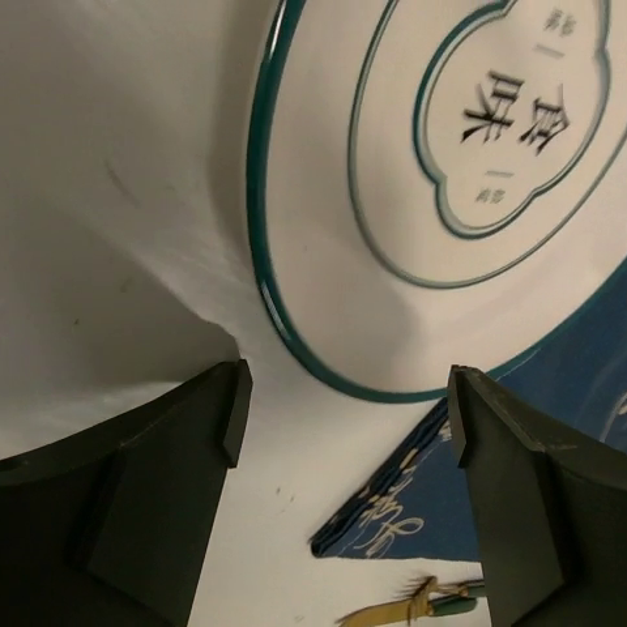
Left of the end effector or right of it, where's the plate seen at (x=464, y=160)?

right

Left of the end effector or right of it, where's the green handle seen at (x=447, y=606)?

right

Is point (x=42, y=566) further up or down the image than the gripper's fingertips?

down

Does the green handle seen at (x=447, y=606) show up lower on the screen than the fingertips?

yes

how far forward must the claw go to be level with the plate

around 47 mm

